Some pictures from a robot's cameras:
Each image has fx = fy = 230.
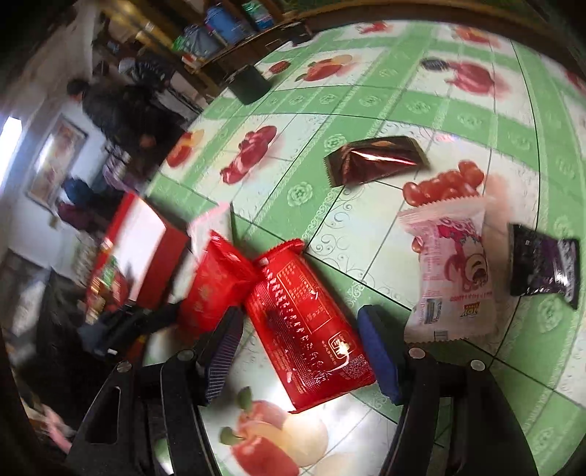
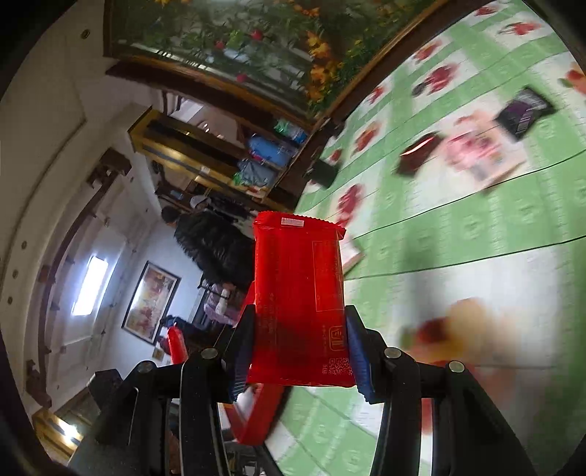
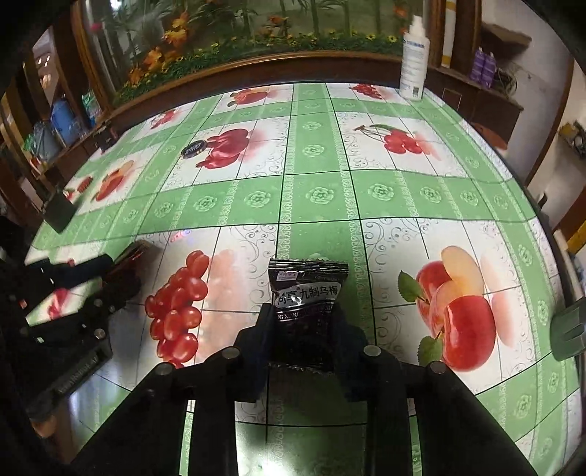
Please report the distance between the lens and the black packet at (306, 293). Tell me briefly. The black packet at (306, 293) sits 0.114 m from the camera.
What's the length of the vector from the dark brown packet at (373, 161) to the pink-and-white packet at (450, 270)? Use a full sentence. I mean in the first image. From the dark brown packet at (373, 161) to the pink-and-white packet at (450, 270) it is 0.086 m.
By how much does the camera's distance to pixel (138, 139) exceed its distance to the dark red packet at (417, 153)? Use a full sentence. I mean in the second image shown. Depth-wise, pixel (138, 139) exceeds the dark red packet at (417, 153) by 1.643 m.
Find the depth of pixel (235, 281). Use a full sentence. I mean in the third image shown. Relative to the camera, pixel (235, 281) sits at a depth of 0.144 m.
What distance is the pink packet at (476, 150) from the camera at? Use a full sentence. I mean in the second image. From the lens, the pink packet at (476, 150) is about 0.138 m away.
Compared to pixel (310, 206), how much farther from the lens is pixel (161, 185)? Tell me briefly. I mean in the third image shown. Relative to pixel (310, 206), pixel (161, 185) is further back by 0.041 m.
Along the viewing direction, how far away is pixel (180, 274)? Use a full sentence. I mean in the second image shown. The estimated depth of pixel (180, 274) from the camera is 4.648 m.
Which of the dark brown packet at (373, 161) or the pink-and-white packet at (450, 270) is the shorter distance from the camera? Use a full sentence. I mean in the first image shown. Between the dark brown packet at (373, 161) and the pink-and-white packet at (450, 270), the one that comes first in depth is the pink-and-white packet.
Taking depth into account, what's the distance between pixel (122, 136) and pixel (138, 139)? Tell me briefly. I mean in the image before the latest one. The Euclidean distance from pixel (122, 136) to pixel (138, 139) measures 0.287 m.
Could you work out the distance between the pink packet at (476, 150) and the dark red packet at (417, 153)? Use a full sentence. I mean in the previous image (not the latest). The pink packet at (476, 150) and the dark red packet at (417, 153) sit about 0.089 m from each other.
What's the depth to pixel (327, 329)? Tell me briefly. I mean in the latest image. In camera coordinates, pixel (327, 329) has a depth of 0.106 m.
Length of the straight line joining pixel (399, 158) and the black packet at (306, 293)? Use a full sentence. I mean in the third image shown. A string stretched from pixel (399, 158) to the black packet at (306, 293) would measure 0.175 m.
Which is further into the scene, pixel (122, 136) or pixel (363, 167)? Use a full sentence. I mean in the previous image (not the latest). Of the two, pixel (122, 136) and pixel (363, 167), the farther is pixel (122, 136).
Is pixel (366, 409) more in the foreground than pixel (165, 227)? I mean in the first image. yes
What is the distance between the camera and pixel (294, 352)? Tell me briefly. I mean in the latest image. Pixel (294, 352) lies at roughly 0.106 m from the camera.
